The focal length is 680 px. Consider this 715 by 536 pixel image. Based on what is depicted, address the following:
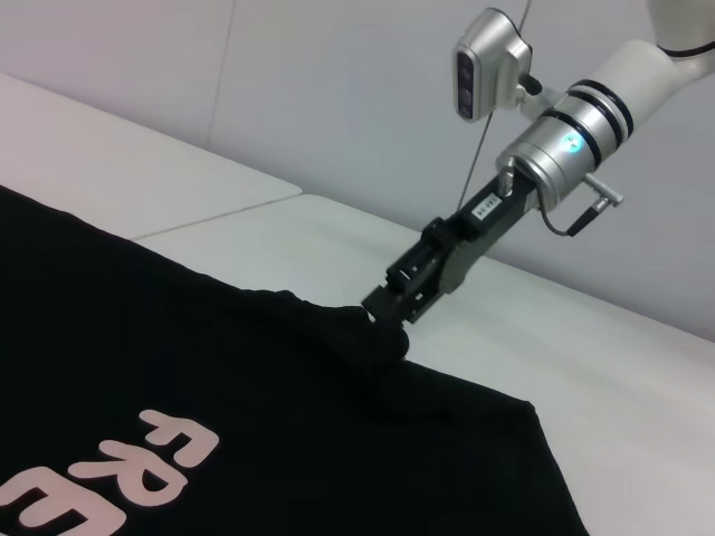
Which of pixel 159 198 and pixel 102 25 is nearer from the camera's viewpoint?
pixel 159 198

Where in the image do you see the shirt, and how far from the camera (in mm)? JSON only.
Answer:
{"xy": [169, 370], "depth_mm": 417}

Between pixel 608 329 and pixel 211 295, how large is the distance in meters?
0.444

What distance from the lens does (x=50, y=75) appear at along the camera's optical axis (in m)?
1.039

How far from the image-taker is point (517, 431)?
17.96 inches

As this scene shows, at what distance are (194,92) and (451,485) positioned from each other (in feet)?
2.473

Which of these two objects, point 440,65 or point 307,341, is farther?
point 440,65

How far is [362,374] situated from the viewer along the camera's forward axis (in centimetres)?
46.5

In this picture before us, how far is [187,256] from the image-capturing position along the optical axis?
608mm

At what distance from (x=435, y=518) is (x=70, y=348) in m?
0.232

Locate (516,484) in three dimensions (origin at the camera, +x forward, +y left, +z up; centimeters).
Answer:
(40.3, -9.8, -12.5)

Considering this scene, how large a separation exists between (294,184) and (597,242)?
41.1cm

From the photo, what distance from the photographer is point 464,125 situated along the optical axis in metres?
0.869

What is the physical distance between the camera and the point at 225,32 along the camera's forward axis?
0.937 m

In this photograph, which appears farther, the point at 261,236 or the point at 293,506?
the point at 261,236

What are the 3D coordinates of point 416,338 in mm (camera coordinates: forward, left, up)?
(577, -56, -57)

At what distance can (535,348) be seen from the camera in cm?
63.0

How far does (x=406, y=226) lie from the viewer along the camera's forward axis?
3.043 feet
